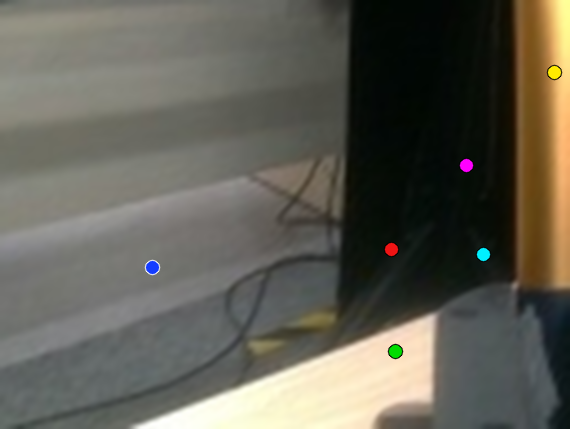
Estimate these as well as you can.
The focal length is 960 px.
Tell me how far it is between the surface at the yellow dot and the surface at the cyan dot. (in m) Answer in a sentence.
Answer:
distance from the surface at the yellow dot to the surface at the cyan dot is roughly 1.48 m
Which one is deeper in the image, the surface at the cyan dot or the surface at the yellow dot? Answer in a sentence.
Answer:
Comparing the surface at the cyan dot and the surface at the yellow dot, the more distant object is the surface at the cyan dot.
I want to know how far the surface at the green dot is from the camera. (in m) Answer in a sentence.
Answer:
The distance between the lens and the surface at the green dot is 0.55 m.
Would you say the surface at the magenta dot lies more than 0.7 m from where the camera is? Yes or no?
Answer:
Yes
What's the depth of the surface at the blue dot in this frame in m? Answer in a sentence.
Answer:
The camera is separated from the surface at the blue dot by 1.92 m.
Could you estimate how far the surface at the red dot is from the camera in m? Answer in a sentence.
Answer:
The camera is separated from the surface at the red dot by 1.54 m.
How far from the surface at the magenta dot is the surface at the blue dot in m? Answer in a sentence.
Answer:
The actual distance between the surface at the blue dot and the surface at the magenta dot is close to 0.71 m.
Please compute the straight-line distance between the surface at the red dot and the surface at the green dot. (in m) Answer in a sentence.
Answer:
Taking depth into account, the surface at the red dot and the surface at the green dot are 1.00 m apart.
